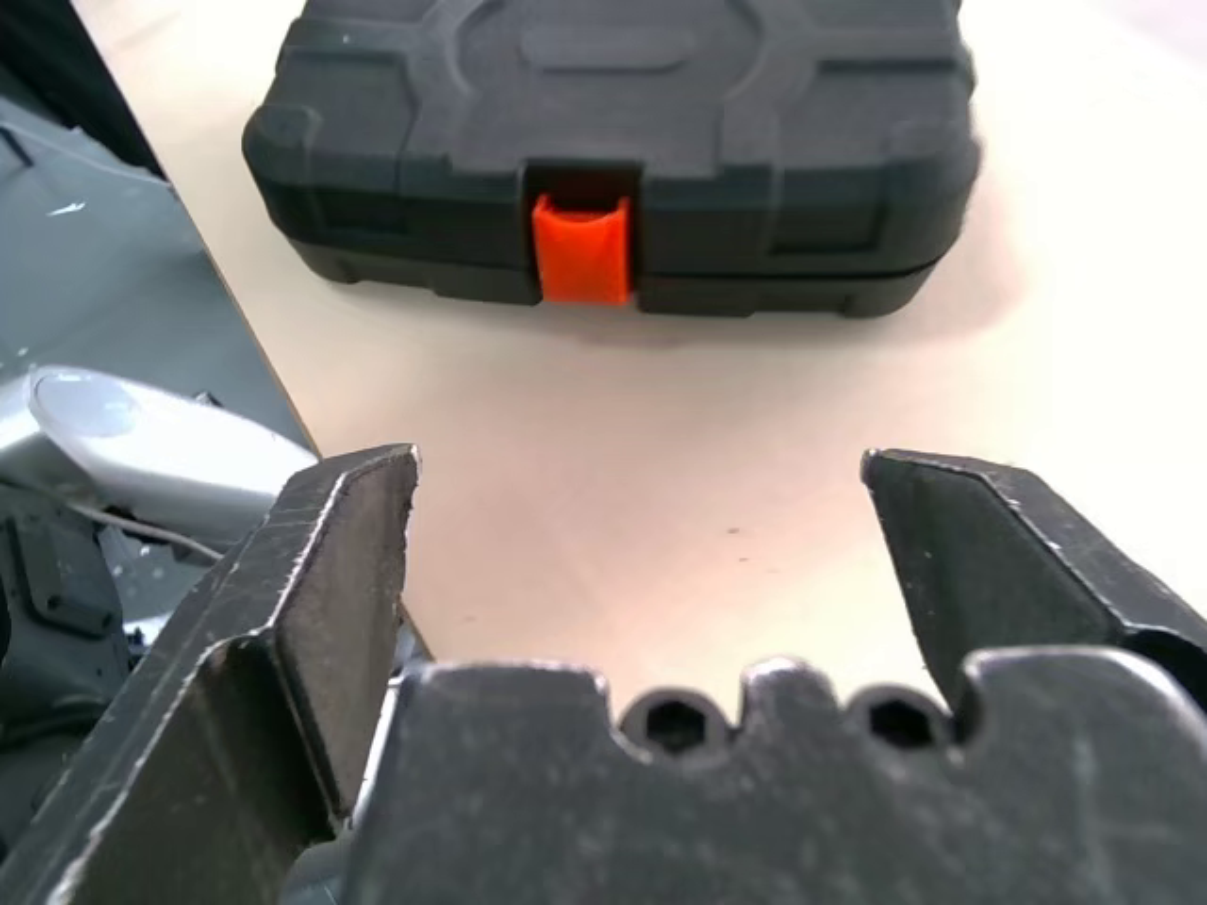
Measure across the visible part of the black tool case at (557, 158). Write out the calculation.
Physical size ≈ 22.4 cm
Opposite edges: (248, 158), (977, 158)
Size in the image = 977 − 248 = 729 px
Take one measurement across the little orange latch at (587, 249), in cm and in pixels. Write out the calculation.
Physical size ≈ 2.8 cm
Opposite edges: (536, 249), (627, 249)
Size in the image = 627 − 536 = 91 px
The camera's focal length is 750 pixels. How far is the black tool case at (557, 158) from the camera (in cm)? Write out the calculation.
Depth = focal length × physical size ÷ size in the image = 750 × 22.4 ÷ 729 = 23.0 cm
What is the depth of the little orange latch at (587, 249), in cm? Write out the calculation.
Depth = focal length × physical size ÷ size in the image = 750 × 2.8 ÷ 91 = 23.1 cm
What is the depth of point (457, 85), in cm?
24.0
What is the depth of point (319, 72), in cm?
25.0
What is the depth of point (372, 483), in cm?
8.5
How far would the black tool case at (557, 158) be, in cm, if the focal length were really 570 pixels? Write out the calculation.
Depth = focal length × physical size ÷ size in the image = 570 × 22.4 ÷ 729 = 17.5 cm
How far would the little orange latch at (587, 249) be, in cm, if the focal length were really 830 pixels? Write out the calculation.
Depth = focal length × physical size ÷ size in the image = 830 × 2.8 ÷ 91 = 25.5 cm
